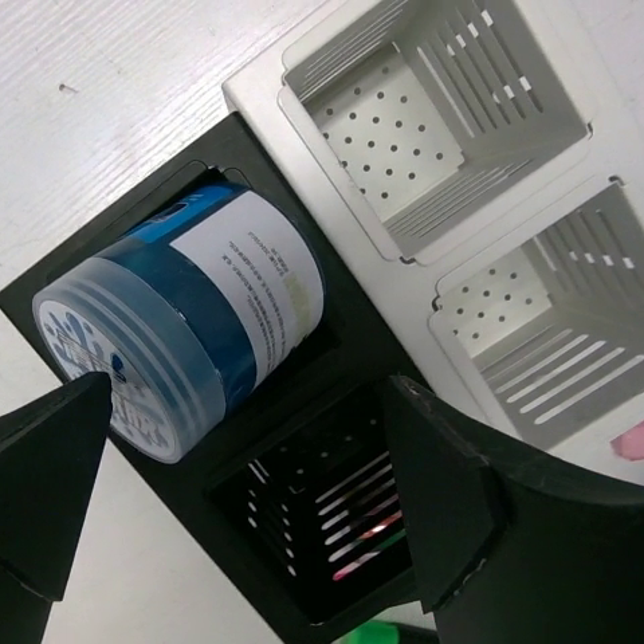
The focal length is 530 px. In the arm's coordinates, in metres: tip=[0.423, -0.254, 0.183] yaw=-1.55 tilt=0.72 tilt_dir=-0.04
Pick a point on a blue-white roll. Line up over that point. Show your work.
Blue-white roll: pixel (200, 301)
Going straight down, the gripper lands at: (244, 386)
Error right in the picture: about -0.011 m
Error up in the picture: about 0.025 m
Picture right, in the arm's axes = (cos(yaw), sin(yaw)) = (cos(-1.55), sin(-1.55)) = (0.021, -1.000)
Picture up, in the arm's axes = (-sin(yaw), cos(yaw)) = (1.000, 0.021)
Move = error right * picture right + error up * picture up = -0.011 * (0.021, -1.000) + 0.025 * (1.000, 0.021) = (0.025, 0.012) m
New position = tip + move = (0.423, -0.254) + (0.025, 0.012) = (0.448, -0.242) m
Distance to move = sqrt(0.025^2 + 0.012^2) = 0.028 m
Lined up to begin with (within 0.02 m)? 0.028 >= 0.02, so no
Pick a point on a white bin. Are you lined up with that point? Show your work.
White bin: pixel (427, 103)
Going straight down, the gripper lands at: (244, 386)
Error right in the picture: about 0.098 m
Error up in the picture: about 0.112 m
Picture right, in the arm's axes = (cos(yaw), sin(yaw)) = (cos(-1.55), sin(-1.55)) = (0.021, -1.000)
Picture up, in the arm's axes = (-sin(yaw), cos(yaw)) = (1.000, 0.021)
Move = error right * picture right + error up * picture up = 0.098 * (0.021, -1.000) + 0.112 * (1.000, 0.021) = (0.114, -0.096) m
New position = tip + move = (0.423, -0.254) + (0.114, -0.096) = (0.537, -0.350) m
Distance to move = sqrt(0.114^2 + (-0.096)^2) = 0.149 m
Lined up (within 0.02 m)? 0.149 >= 0.02, so no
